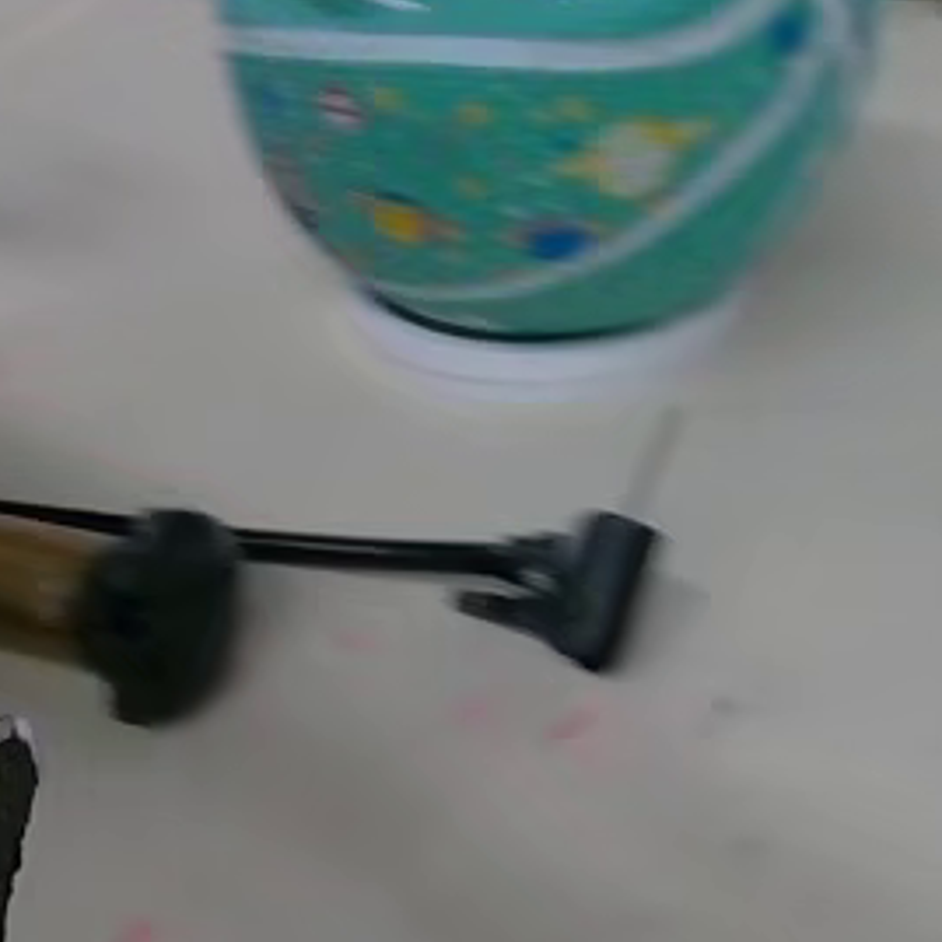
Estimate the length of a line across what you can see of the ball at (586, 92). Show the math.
Actual size: about 15.0 cm
Endpoints: (232, 92), (859, 92)
Apparent size = 859 - 232 = 627 px
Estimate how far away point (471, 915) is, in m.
0.241
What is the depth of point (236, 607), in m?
0.288
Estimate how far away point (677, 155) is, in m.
0.298
